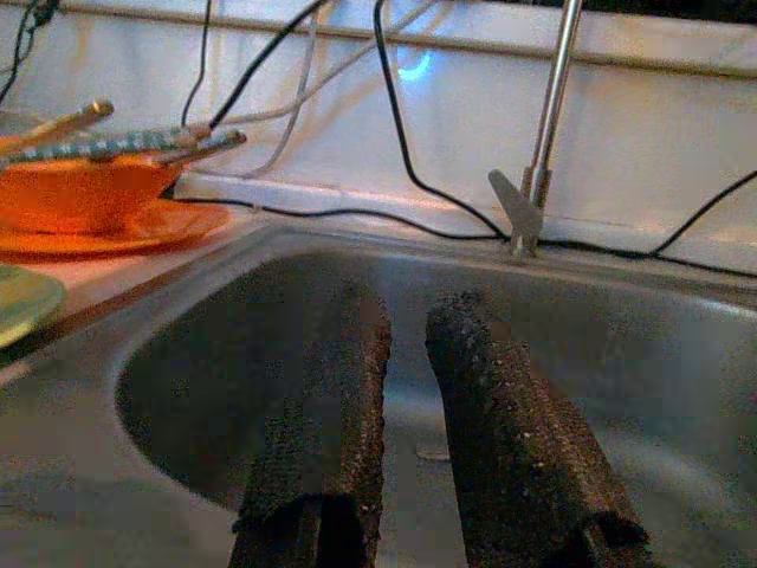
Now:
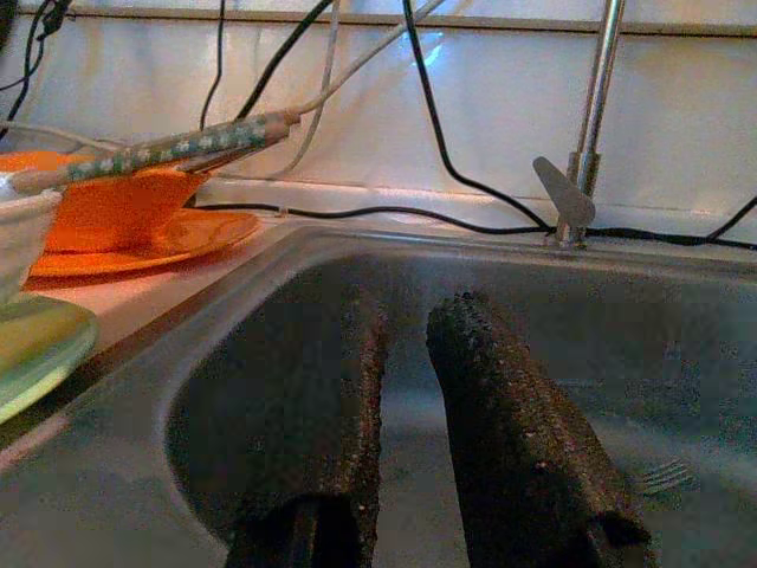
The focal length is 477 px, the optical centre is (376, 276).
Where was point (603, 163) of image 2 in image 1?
[554, 179]
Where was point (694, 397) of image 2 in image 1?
[626, 398]
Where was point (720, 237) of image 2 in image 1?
[661, 253]
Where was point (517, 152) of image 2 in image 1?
[476, 164]
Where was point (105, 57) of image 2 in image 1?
[93, 51]
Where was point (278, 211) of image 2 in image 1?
[252, 207]
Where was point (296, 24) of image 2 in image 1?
[276, 32]
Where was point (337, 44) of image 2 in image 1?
[315, 53]
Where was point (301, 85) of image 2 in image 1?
[278, 89]
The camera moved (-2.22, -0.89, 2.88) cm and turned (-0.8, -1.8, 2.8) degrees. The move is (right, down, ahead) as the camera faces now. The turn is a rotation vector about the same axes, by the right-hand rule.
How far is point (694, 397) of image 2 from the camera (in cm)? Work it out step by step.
Same point in image 1: (626, 398)
Lens distortion: small
Without the rotation = (626, 398) rotated by (0.8, 1.8, -2.8) degrees = (650, 380)
Shift in x = 650 - 694 = -44 px
Pixels from centre = 650 - 376 = 274 px
Depth = (focal length * move right - pixels from centre * move ahead) / shift = (477 * (-2.22) - 274 * 2.88) / (-44) = (-1058.94 - 789.12) / (-44) = -1848.06 / (-44) = 42.0 cm
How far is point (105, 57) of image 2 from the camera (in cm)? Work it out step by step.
Same point in image 1: (93, 51)
Lens distortion: small
Without the rotation = (93, 51) rotated by (0.8, 1.8, -2.8) degrees = (101, 61)
Shift in x = 101 - 105 = -4 px, too small to triangulate
Estimated depth ~ 51.2 cm
